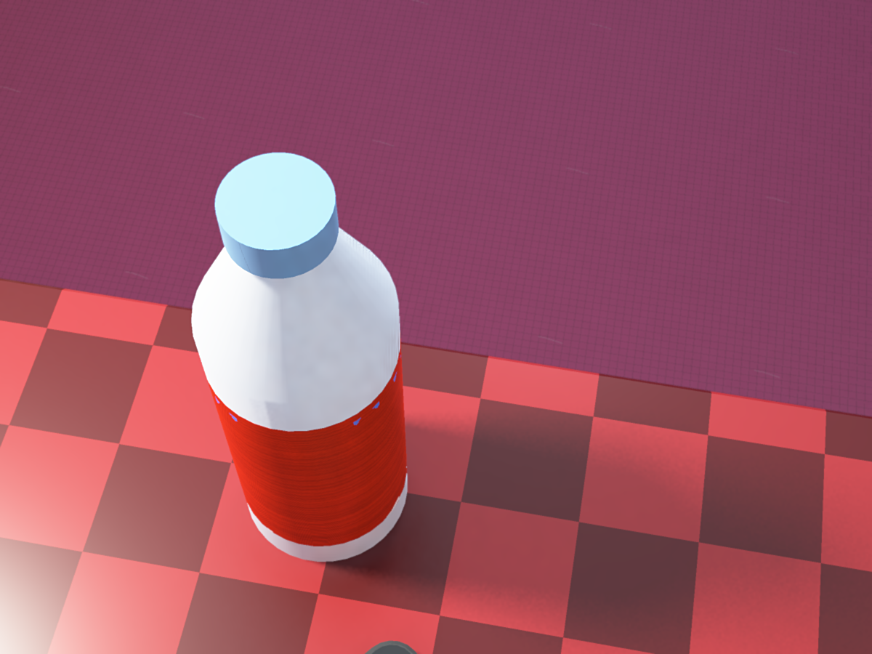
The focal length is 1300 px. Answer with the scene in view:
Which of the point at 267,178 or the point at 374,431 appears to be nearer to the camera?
the point at 267,178

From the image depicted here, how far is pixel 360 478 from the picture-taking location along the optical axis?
1.344 feet

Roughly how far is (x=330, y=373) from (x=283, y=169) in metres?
0.058

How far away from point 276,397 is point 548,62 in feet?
4.830

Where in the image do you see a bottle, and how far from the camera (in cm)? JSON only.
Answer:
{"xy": [304, 362], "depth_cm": 34.8}

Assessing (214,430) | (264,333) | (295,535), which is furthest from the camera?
(214,430)

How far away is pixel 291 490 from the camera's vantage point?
16.03 inches

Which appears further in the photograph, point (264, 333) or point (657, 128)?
point (657, 128)

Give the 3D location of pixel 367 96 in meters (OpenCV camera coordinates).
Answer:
(-0.092, -0.308, 1.734)

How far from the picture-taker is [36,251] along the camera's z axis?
1.608m

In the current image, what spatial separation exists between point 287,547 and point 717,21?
1.503 metres

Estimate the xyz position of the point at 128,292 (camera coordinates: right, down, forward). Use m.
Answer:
(-0.373, -0.042, 1.576)

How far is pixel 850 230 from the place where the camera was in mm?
1621

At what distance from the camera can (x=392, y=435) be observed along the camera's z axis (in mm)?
409

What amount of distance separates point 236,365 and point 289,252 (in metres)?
0.048

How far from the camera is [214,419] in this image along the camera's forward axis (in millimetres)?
489

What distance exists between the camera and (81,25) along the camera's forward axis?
1.800 m

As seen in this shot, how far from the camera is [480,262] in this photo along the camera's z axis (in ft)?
5.241
